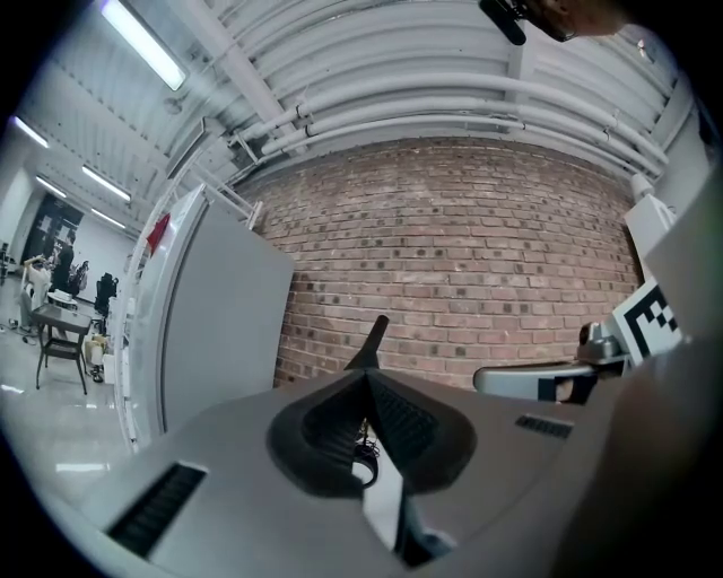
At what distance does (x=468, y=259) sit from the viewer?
0.663 metres

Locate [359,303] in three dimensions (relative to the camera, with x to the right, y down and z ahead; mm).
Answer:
(-11, 67, 750)

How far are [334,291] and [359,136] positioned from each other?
1.280 metres

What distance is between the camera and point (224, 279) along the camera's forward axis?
0.478 meters

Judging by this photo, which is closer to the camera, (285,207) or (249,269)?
(249,269)

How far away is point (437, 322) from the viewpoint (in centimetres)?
63.3

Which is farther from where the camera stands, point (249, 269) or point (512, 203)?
point (512, 203)

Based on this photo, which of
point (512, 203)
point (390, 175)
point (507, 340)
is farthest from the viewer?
point (390, 175)

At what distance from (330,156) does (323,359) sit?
1464 millimetres

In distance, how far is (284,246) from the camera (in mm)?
995

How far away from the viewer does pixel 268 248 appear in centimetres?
65.8

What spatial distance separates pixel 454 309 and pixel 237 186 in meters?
2.400

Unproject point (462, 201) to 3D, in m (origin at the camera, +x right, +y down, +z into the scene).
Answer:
(0.510, -0.442, 0.742)

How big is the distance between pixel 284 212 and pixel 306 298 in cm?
70.9

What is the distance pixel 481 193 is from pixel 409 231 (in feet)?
1.529

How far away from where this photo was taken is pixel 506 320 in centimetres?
55.2

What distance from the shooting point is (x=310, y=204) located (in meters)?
1.040

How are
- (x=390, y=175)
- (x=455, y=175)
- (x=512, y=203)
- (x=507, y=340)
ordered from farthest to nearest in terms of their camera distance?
(x=390, y=175)
(x=455, y=175)
(x=512, y=203)
(x=507, y=340)

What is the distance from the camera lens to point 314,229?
3.137 feet

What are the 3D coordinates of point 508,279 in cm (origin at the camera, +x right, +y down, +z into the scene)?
(61.5, -3.6, 58.7)

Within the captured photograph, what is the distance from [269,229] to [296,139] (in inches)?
29.15

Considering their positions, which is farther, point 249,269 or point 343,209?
point 343,209

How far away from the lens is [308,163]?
122.9cm
